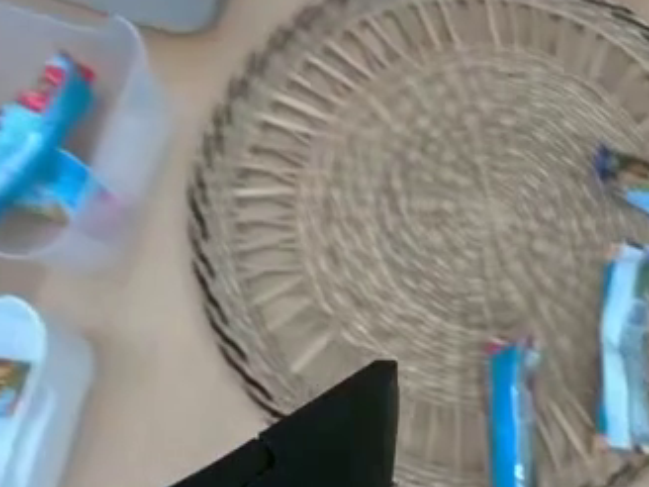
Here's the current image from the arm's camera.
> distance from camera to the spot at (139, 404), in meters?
about 0.397 meters
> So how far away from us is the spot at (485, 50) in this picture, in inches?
about 17.4 inches
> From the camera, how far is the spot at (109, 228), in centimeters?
about 42.3 centimeters
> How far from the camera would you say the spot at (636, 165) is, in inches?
about 15.1 inches
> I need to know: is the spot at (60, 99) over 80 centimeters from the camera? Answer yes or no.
no
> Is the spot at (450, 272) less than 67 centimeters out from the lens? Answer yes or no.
yes
